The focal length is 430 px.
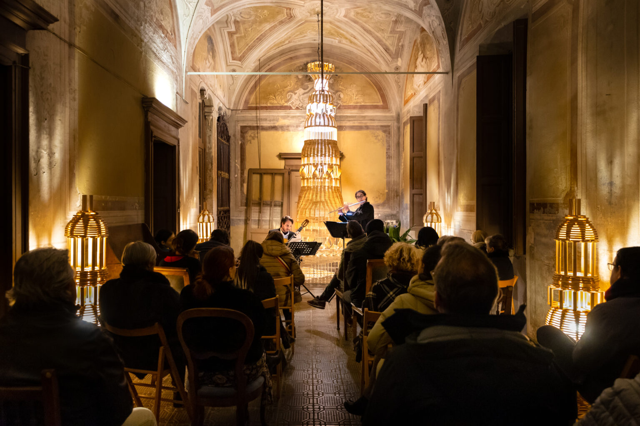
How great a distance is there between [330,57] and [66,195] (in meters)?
9.60

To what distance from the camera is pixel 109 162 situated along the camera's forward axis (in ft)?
16.4

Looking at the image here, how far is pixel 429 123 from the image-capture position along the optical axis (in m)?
9.10

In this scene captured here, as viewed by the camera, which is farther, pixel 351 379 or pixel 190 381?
pixel 351 379

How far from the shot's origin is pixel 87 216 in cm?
391

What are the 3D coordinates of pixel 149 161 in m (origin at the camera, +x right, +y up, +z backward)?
(-2.41, 0.73, -6.11)

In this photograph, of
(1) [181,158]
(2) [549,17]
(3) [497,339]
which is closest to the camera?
(3) [497,339]

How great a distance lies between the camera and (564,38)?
412 cm

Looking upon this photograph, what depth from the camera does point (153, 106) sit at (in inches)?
238

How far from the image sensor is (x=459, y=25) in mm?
7137

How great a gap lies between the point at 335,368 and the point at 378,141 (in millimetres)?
9155

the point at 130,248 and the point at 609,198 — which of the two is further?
the point at 609,198

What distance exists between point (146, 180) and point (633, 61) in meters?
5.61

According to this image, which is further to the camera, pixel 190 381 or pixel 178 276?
pixel 178 276

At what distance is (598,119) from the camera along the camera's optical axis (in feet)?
11.8

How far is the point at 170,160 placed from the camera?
281 inches

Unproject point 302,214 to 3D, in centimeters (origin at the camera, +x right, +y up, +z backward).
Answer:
(-40, -4, -1005)

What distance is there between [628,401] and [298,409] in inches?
92.5

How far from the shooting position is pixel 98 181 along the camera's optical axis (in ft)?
15.5

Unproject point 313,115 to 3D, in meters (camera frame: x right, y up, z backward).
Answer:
(-0.15, 2.11, -9.30)

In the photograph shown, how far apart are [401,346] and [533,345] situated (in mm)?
386

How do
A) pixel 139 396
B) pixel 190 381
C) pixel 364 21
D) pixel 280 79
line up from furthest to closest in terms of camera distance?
pixel 280 79 → pixel 364 21 → pixel 139 396 → pixel 190 381

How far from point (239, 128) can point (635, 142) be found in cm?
1043
